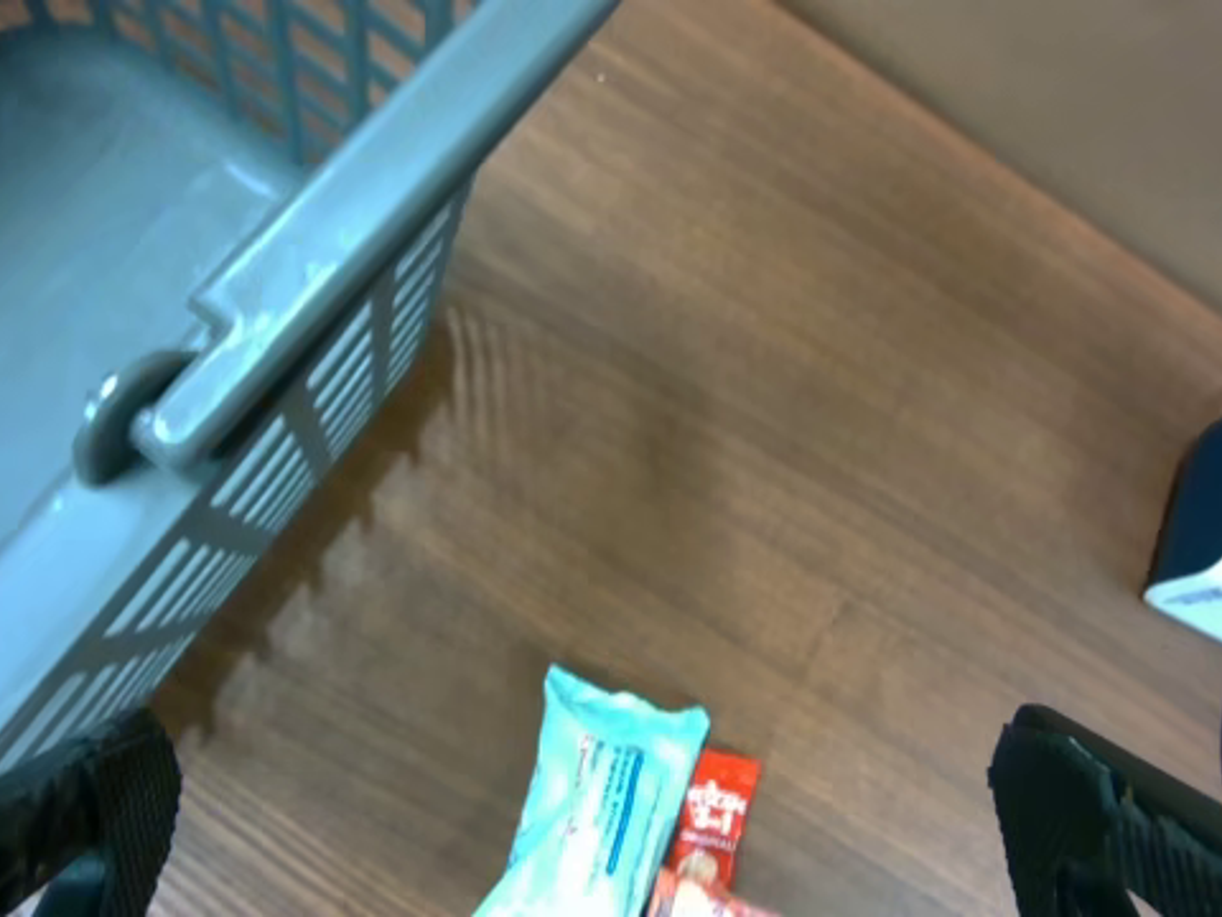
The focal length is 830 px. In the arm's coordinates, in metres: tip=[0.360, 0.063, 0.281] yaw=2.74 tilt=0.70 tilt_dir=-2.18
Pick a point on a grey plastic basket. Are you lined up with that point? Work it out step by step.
Grey plastic basket: at (64, 220)
Going straight down, the gripper lands at: (471, 677)
Error right in the image ≈ -0.189 m
Error up in the image ≈ 0.195 m
Image right, in the arm's axes = (cos(yaw), sin(yaw)) = (cos(2.74), sin(2.74)) = (-0.920, 0.391)
Image up, in the arm's axes = (-sin(yaw), cos(yaw)) = (-0.391, -0.920)
Move = error right · image right + error up · image up = -0.189 · (-0.920, 0.391) + 0.195 · (-0.391, -0.920) = (0.098, -0.253) m
Goal = tip + move = (0.360, 0.063) + (0.098, -0.253) = (0.458, -0.190) m
Length of the move = √(0.098² + (-0.253)²) = 0.271 m
Lined up (within 0.02 m)? 0.271 ≥ 0.02, so no
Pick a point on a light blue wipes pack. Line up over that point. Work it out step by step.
Light blue wipes pack: at (619, 747)
Going straight down, the gripper lands at: (471, 677)
Error right in the image ≈ 0.067 m
Error up in the image ≈ -0.029 m
Image right, in the arm's axes = (cos(yaw), sin(yaw)) = (cos(2.74), sin(2.74)) = (-0.920, 0.391)
Image up, in the arm's axes = (-sin(yaw), cos(yaw)) = (-0.391, -0.920)
Move = error right · image right + error up · image up = 0.067 · (-0.920, 0.391) + (-0.029) · (-0.391, -0.920) = (-0.050, 0.053) m
Goal = tip + move = (0.360, 0.063) + (-0.050, 0.053) = (0.310, 0.116) m
Length of the move = √((-0.050)² + 0.053²) = 0.073 m
Lined up before the move (within 0.02 m)? 0.073 ≥ 0.02, so no
